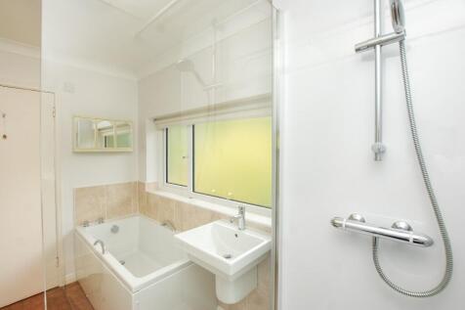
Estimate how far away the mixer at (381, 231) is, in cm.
78.3
